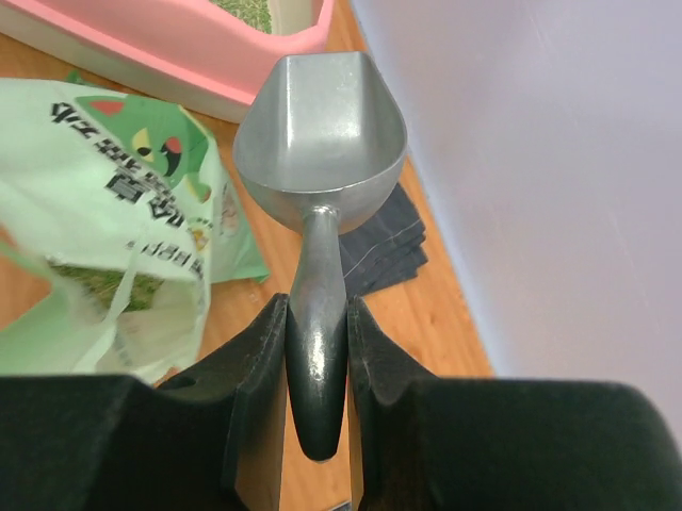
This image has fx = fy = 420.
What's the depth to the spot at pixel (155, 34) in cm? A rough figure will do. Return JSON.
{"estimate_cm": 35}
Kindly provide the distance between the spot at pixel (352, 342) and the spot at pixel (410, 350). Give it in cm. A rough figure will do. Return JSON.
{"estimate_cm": 50}
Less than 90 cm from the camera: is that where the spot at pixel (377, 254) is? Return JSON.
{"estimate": true}
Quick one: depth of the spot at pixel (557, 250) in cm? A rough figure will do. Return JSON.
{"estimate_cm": 57}
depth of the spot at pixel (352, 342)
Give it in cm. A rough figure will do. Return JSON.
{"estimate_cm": 10}
